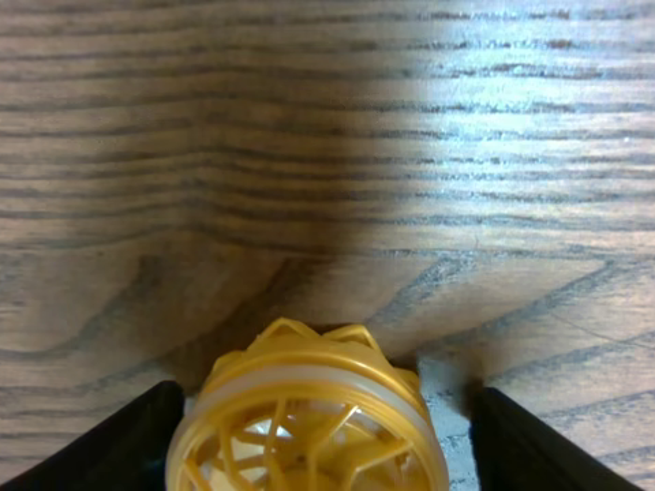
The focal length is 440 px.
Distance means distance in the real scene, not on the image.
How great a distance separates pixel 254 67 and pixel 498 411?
0.08 meters

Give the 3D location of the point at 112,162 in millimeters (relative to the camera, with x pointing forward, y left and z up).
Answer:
(89, 43, 17)

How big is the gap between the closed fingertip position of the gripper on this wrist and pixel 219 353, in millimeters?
26

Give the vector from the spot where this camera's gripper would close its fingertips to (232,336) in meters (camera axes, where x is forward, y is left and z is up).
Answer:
(0.003, 0.021, 0.014)

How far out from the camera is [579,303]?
0.09 meters

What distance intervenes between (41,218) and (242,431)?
0.06 metres

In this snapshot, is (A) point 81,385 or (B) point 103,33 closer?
(B) point 103,33

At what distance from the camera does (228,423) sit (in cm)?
7.4

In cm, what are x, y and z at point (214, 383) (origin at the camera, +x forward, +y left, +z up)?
(8.0, 2.0, -2.5)

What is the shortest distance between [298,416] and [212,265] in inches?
1.46

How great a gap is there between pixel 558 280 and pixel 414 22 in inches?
2.28

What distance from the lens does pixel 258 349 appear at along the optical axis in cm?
8.6

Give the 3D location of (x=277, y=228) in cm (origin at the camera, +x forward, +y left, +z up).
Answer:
(9.1, 1.0, 0.3)

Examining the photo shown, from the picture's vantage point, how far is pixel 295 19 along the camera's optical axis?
8.0cm

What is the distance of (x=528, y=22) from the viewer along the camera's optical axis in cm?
7.8

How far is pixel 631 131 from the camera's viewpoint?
8.1 cm

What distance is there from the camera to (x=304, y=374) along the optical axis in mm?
75

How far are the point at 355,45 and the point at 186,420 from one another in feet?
0.24

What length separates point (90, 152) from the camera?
0.09 metres

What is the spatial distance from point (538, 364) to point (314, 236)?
0.06m

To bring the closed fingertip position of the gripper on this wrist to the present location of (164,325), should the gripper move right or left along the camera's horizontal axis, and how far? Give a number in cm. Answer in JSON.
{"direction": "left", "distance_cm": 3.6}

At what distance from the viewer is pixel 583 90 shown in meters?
0.08
